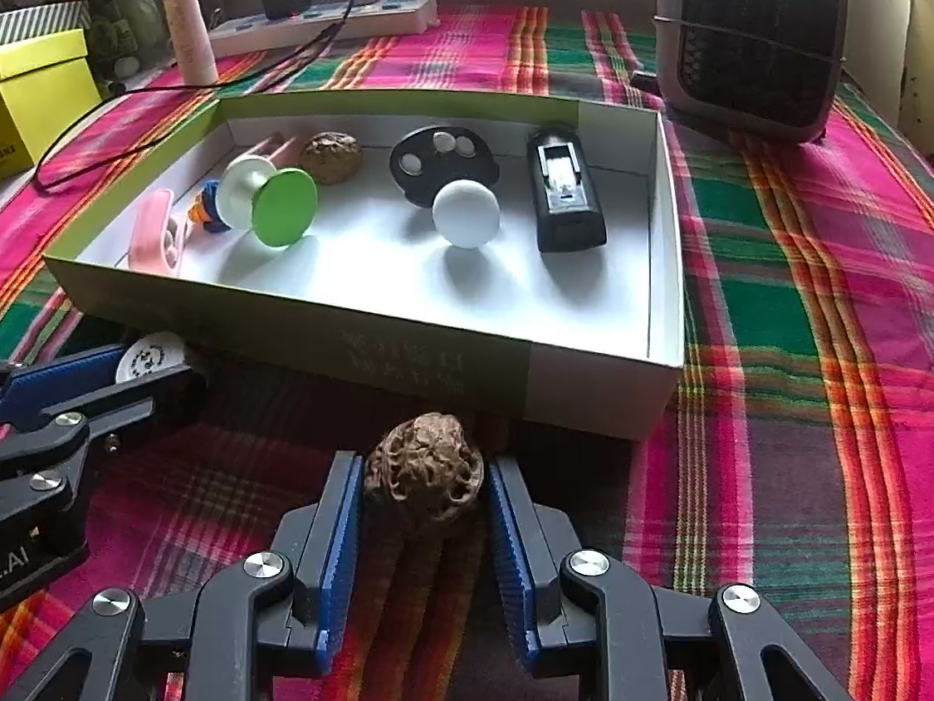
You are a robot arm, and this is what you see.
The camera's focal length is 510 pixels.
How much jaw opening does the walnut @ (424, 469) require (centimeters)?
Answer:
A grasp on the walnut @ (424, 469) requires a jaw opening of about 2.5 centimeters.
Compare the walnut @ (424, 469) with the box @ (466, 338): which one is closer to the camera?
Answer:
Between the box @ (466, 338) and the walnut @ (424, 469), the nearer to the camera turns out to be the walnut.
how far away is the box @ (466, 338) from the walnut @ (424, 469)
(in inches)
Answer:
The real-world distance between the walnut @ (424, 469) and the box @ (466, 338) is approximately 1.4 inches.
